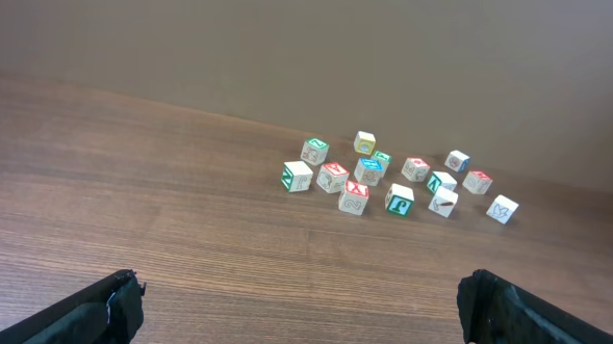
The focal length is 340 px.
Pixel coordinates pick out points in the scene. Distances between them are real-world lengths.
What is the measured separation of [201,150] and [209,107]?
137 millimetres

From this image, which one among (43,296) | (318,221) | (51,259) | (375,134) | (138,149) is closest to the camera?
(43,296)

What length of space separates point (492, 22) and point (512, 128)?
0.691 ft

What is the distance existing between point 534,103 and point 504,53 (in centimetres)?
12.5

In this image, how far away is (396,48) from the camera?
548 millimetres

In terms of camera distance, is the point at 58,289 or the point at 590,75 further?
the point at 590,75

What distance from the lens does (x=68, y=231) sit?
0.302 metres

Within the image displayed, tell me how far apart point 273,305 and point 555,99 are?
632mm

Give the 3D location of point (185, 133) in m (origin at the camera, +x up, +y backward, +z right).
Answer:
(0.058, -0.505, -0.181)

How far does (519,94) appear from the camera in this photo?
0.603m

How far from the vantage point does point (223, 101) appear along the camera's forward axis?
58.3 centimetres

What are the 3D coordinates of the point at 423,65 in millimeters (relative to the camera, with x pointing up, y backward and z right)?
(179, -566, 197)

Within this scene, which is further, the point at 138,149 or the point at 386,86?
the point at 386,86

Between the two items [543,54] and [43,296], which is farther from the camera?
[543,54]

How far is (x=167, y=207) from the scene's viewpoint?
36.0 centimetres

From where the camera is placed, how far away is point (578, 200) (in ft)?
2.242

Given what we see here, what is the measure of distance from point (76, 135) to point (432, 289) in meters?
0.467

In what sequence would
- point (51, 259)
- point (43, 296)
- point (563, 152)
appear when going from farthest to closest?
point (563, 152)
point (51, 259)
point (43, 296)

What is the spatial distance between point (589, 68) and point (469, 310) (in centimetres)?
70.1

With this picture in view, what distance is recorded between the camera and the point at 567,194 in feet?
2.272

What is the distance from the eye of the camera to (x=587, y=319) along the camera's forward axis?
37.8cm

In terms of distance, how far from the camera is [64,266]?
27.1 centimetres

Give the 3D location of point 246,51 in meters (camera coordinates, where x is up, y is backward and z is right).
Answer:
(0.193, -0.539, -0.097)
